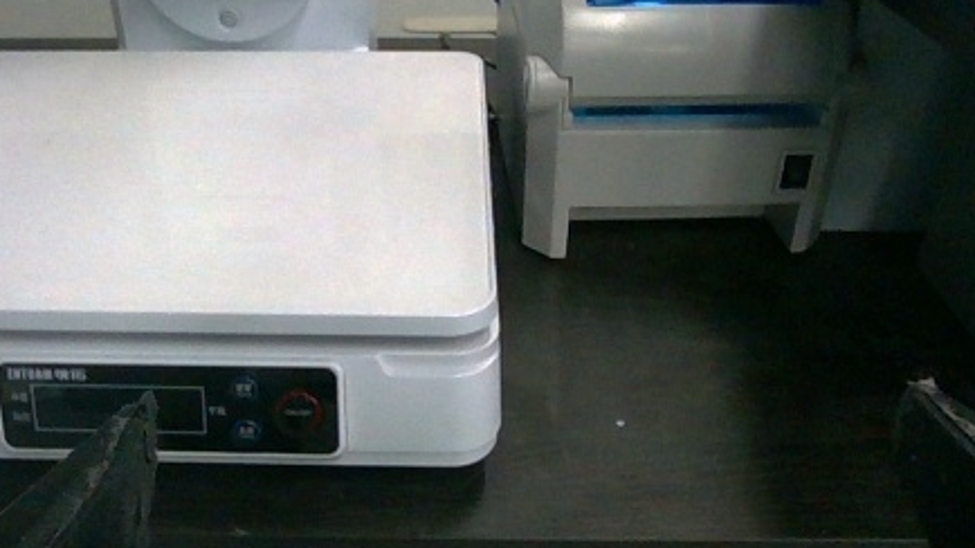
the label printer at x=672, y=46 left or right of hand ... Right
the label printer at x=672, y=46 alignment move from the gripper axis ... 0.11 m to the right, 0.08 m down
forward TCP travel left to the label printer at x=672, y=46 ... 0.38 m
